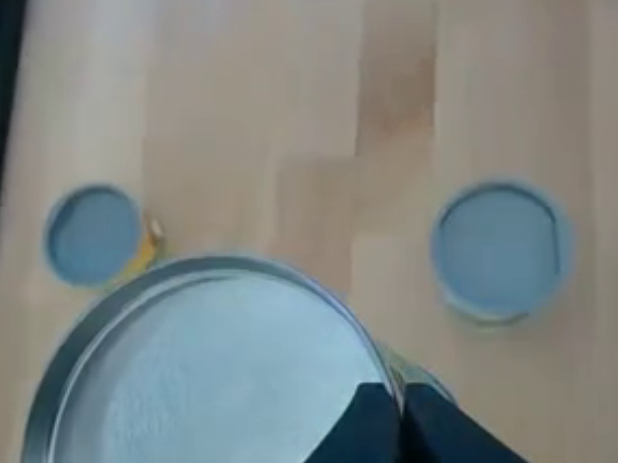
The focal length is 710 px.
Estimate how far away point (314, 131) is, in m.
0.448
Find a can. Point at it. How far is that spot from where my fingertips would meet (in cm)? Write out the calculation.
Where the fingertips would meet: pixel (391, 415), depth ≈ 11.0 cm
Can: pixel (105, 238), depth ≈ 42.6 cm
Ahead = object depth - fingertip depth = 42.6 - 11.0 = 31.6 cm
Right of the fingertips ≈ -14.3 cm
Down from the fingertips ≈ -5.2 cm
Distance = sqrt(ahead^2 + right^2 + down^2) = sqrt(31.6^2 + (-14.3)^2 + (-5.2)^2) = 35.1 cm
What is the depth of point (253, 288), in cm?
12.7
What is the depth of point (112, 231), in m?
0.426
